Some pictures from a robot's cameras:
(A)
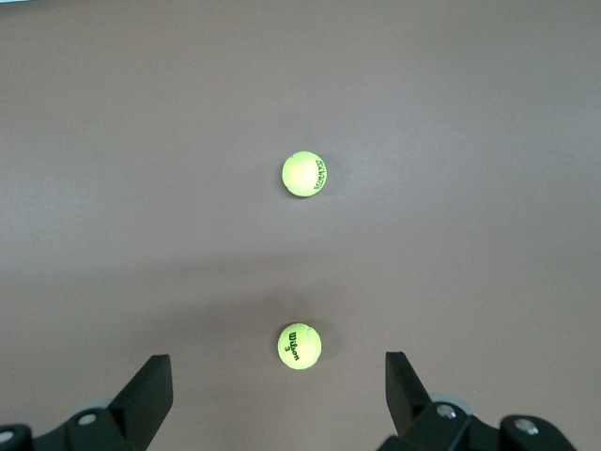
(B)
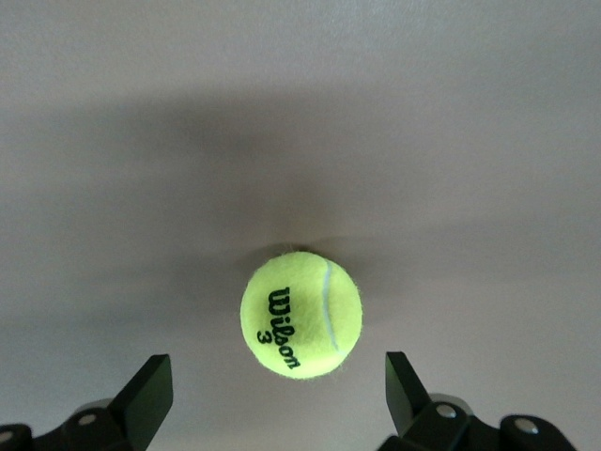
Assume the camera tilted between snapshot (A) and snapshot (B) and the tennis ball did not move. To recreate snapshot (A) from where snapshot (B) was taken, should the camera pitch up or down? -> Down
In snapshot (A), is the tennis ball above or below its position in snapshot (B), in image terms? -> Above
